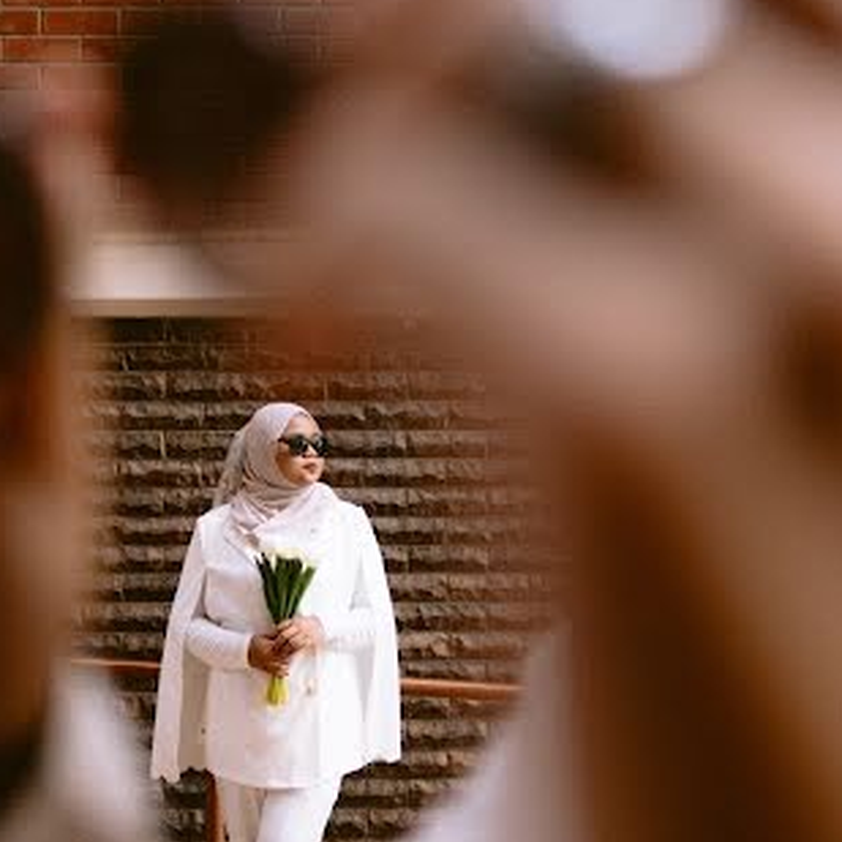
* **viewer distance to the bouquet of flowers:** 4.27 meters
* **farthest of the metal handrail and point (745, 450):** The metal handrail
* **estimated depth of point (609, 682):** 0.96 meters
* **far object point (314, 568) vs point (715, 156):** Point (314, 568)
* **measured distance the bouquet of flowers at (282, 598) to the metal handrail at (211, 810):** 0.52 meters
* **point (609, 682)–point (745, 450) distance:** 0.14 meters
